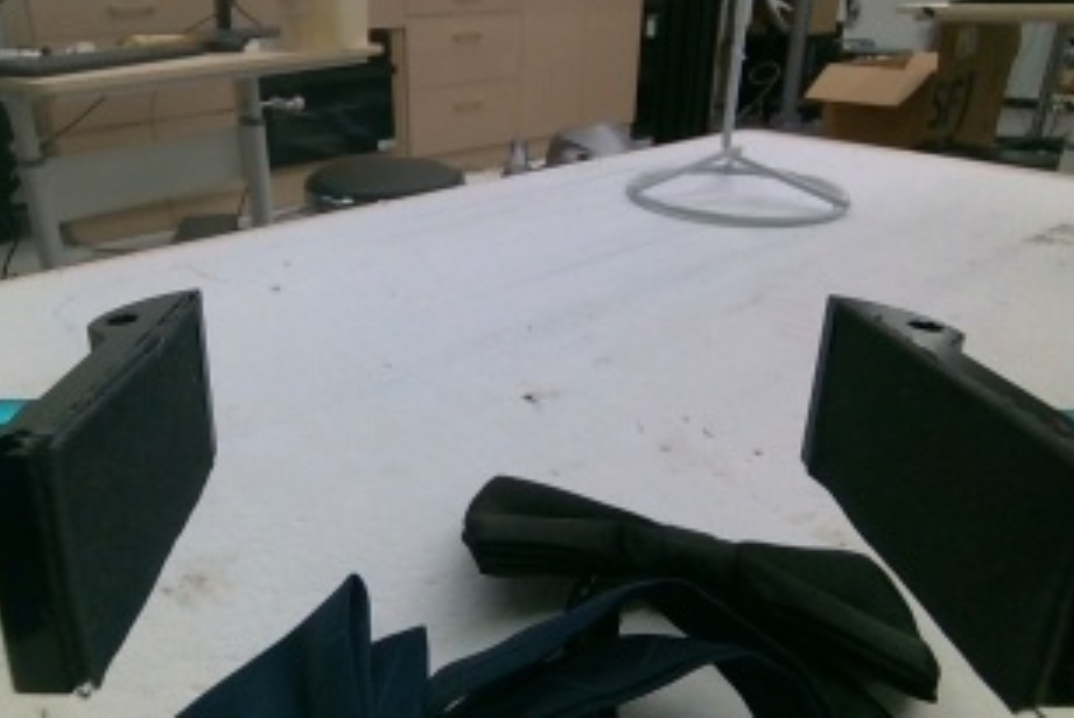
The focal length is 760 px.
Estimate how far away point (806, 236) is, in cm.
41.8
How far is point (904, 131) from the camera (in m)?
2.031
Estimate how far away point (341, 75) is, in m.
2.845
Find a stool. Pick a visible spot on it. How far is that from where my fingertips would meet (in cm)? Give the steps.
Where the fingertips would meet: at (498, 347), depth ≈ 11.4 cm
Stool: at (355, 183), depth ≈ 145.1 cm
Forward = object depth - fingertip depth = 145.1 - 11.4 = 133.7 cm
Right of the fingertips ≈ -16.1 cm
Down from the fingertips ≈ -22.3 cm
Straight-line distance = √(forward² + right² + down²) = √(133.7² + (-16.1)² + (-22.3)²) = 136.5 cm
